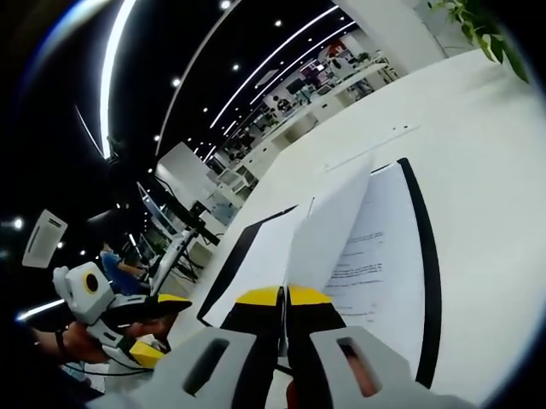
The image puts the spot at (193, 289) at a depth of 21.2 inches.
Comparing the spot at (208, 315) with the spot at (317, 113), the object at greater depth is the spot at (317, 113).
The actual distance between the spot at (208, 315) and the spot at (165, 142) is close to 193.4 inches.
In terms of distance to the camera, between the spot at (378, 125) and the spot at (165, 142) the larger belongs to the spot at (165, 142).
